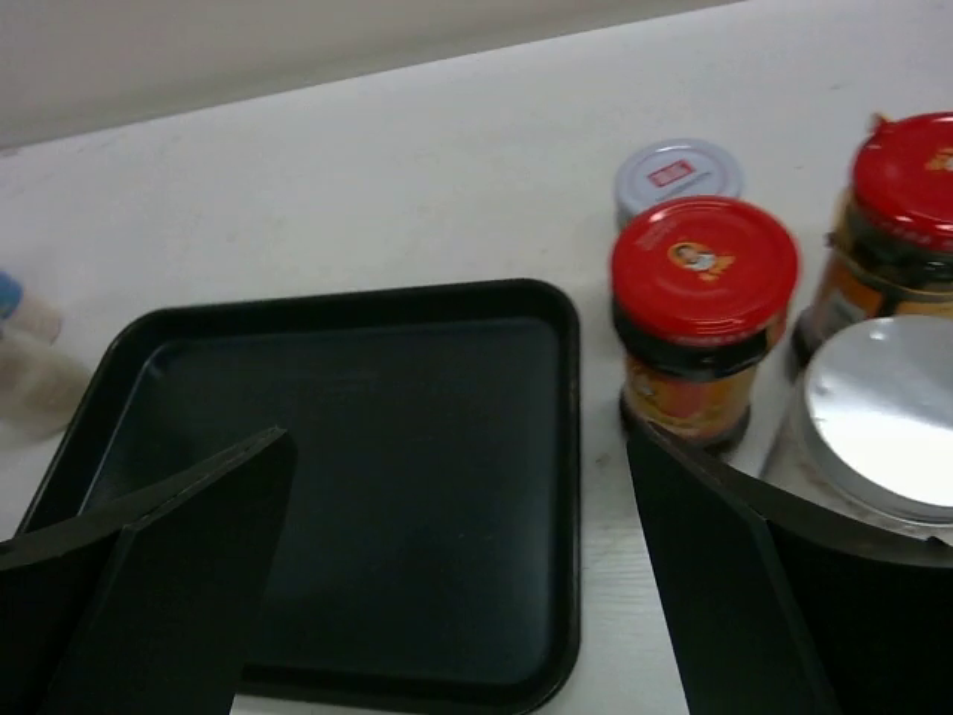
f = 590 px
### How far is the silver-lidded jar from where the picture was taken? Tell me briefly.
Looks like 0.154 m.

### Is the silver-lidded jar on the gripper's line, within 0.05 m?
No

